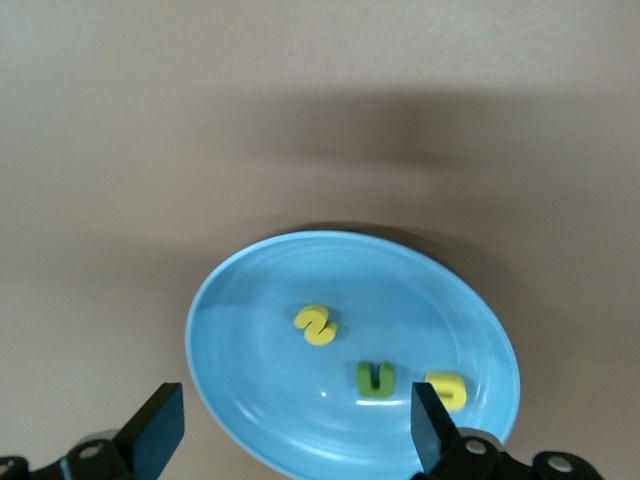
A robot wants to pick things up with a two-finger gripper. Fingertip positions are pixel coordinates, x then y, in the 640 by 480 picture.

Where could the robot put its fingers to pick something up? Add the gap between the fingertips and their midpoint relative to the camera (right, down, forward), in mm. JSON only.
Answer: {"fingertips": [[278, 304], [355, 336]], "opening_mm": 51, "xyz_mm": [-4, 47, 239]}

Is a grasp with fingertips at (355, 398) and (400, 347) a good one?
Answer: No

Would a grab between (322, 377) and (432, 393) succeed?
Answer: Yes

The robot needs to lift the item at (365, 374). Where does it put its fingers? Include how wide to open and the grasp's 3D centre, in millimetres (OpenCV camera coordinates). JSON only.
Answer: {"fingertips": [[341, 376], [412, 381]], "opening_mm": 45, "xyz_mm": [34, 85, 244]}

